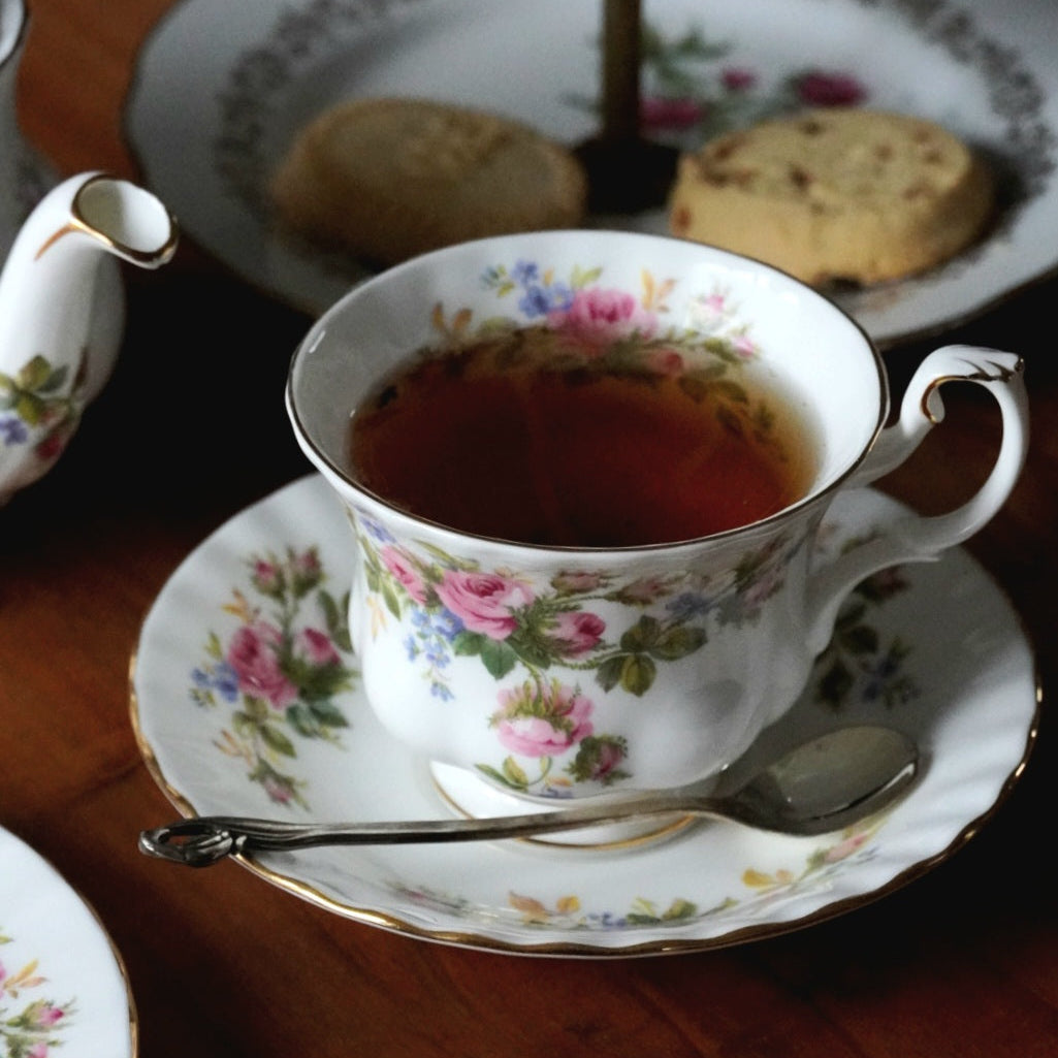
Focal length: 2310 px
What is the true 3D distance from the silver teaspoon located at (759, 804) to the small white dish located at (544, 889) (cm)? Tell me briefly.
Just about 3.6 cm.
What is the true 3D distance from the point at (699, 286) to the teacup located at (619, 612) (cm)? Tell me briefly.
Just about 6.7 cm.
What is the true 3D distance from the point at (620, 741) to the point at (249, 905) (cm)? Tell me briefly.
Just about 6.2 cm.
Give the depth of the teacup located at (619, 612) relative to the camera. Measure in cm. Tell me briefly.
Somewhere near 33.4 cm.
Give me the depth of the small white dish located at (544, 889). Measure in cm. Tell me briefly.
Estimated at 34.9 cm.
